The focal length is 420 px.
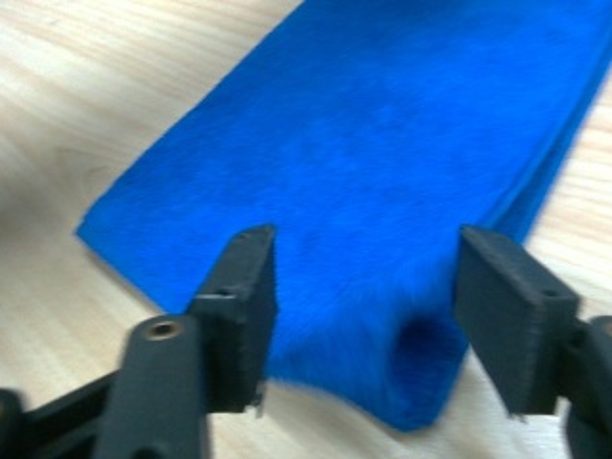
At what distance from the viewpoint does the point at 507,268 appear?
73 mm

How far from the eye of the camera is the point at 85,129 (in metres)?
0.221

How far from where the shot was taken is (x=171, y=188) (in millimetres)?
181

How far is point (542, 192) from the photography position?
143mm

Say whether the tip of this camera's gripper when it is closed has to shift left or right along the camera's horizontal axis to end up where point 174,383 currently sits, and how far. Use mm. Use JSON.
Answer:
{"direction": "left", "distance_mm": 32}

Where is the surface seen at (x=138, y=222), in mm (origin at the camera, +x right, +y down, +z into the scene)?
(-68, -3, 175)

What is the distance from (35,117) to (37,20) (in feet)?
0.362

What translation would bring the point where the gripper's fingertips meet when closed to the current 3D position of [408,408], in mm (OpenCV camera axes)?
(14, 44, 4)

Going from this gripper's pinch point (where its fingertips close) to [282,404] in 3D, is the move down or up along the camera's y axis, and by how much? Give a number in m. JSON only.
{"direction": "down", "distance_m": 0.047}

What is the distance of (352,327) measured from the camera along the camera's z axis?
0.119 metres

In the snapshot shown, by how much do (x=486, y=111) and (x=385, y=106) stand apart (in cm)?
4.2

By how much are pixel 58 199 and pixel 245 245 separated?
0.487 ft

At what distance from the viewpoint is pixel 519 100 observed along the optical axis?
166 mm

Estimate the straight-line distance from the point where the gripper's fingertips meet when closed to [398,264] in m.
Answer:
0.031

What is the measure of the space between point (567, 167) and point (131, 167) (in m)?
0.182

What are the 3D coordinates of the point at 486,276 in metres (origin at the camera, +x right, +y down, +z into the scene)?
(0.035, 0.009, 0.079)

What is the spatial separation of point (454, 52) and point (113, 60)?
19.2cm

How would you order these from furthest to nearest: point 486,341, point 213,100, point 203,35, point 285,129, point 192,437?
point 203,35
point 213,100
point 285,129
point 486,341
point 192,437

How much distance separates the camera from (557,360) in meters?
0.066

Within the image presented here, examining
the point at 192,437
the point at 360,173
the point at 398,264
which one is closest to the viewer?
the point at 192,437

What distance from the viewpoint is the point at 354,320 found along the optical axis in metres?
0.120

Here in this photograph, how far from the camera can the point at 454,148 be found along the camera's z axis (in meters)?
0.161

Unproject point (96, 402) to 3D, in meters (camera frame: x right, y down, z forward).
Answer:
(-0.032, 0.026, 0.065)

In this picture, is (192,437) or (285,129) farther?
(285,129)

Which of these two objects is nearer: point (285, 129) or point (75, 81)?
point (285, 129)
